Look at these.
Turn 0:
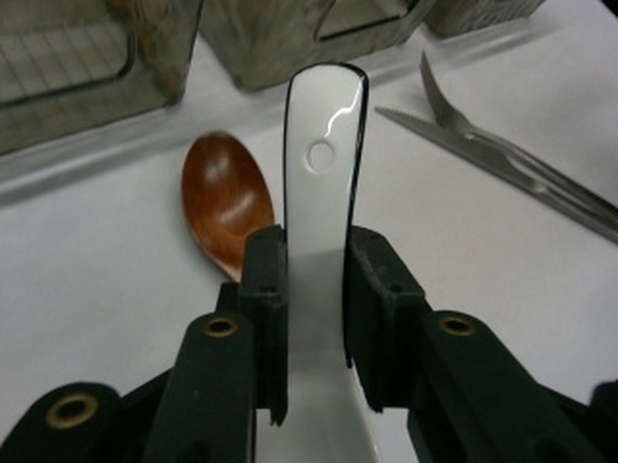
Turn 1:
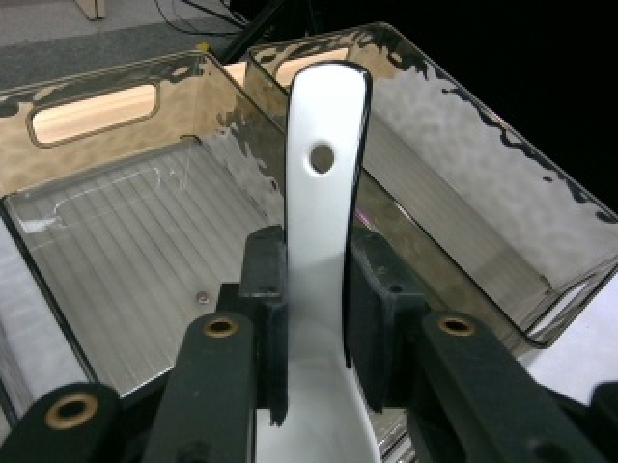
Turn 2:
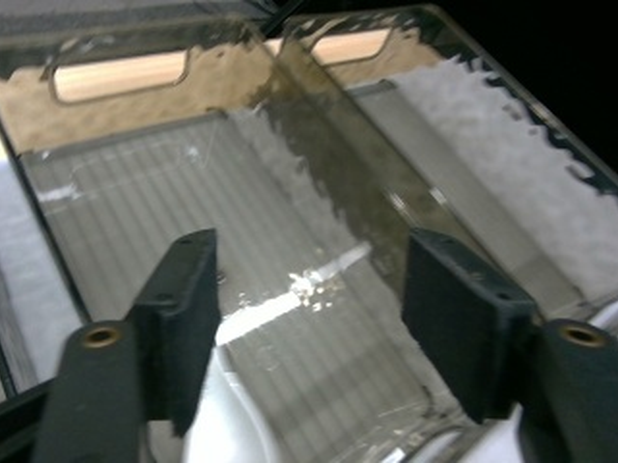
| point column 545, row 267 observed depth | 13 inches. |
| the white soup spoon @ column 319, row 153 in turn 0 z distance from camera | 3 inches. |
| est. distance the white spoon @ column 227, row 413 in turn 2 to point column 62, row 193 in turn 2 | 6 inches. |
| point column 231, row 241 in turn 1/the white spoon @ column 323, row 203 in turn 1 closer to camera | The white spoon @ column 323, row 203 in turn 1. |
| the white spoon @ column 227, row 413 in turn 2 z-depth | 8 inches. |
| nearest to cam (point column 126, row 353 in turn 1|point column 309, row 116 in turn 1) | Point column 309, row 116 in turn 1. |
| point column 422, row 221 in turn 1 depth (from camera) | 14 inches. |
